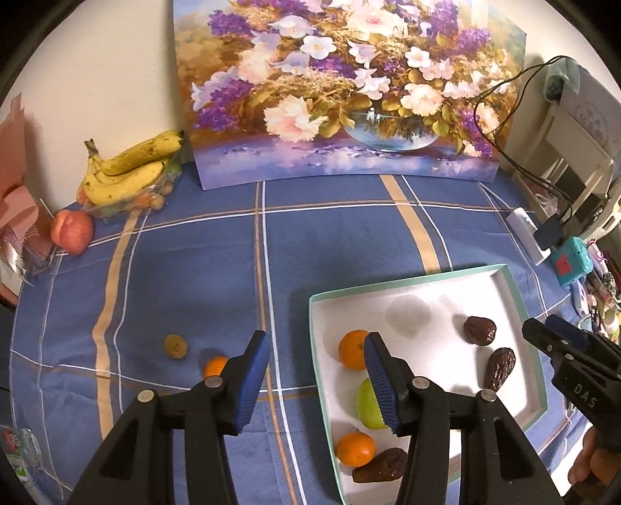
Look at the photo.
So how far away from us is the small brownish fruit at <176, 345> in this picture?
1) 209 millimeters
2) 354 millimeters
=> 1) 209 millimeters
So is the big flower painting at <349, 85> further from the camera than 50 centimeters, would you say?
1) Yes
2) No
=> 2) No
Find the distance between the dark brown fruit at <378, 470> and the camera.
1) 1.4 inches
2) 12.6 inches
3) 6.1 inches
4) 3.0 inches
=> 3) 6.1 inches
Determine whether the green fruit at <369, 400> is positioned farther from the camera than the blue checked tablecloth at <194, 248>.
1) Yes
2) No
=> 2) No
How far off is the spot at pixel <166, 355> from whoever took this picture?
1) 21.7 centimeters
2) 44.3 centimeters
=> 1) 21.7 centimeters
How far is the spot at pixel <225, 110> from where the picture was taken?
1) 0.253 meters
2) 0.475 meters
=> 1) 0.253 meters
